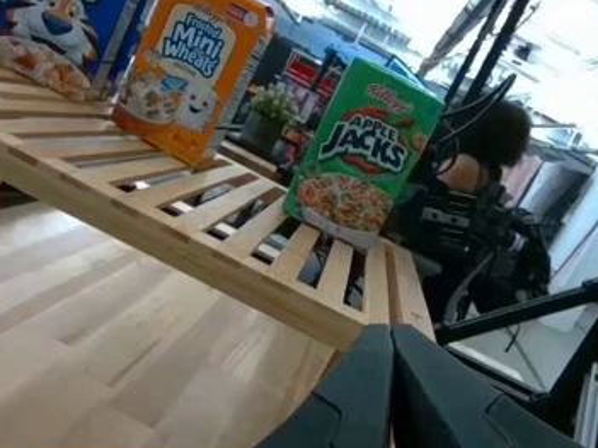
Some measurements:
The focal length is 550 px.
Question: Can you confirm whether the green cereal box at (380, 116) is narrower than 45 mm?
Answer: no

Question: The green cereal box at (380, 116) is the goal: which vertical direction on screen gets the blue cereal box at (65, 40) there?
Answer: down

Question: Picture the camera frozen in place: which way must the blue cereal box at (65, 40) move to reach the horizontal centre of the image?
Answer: right

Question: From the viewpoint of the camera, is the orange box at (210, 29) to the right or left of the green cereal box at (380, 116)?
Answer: left

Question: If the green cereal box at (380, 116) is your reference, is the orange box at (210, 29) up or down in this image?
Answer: up

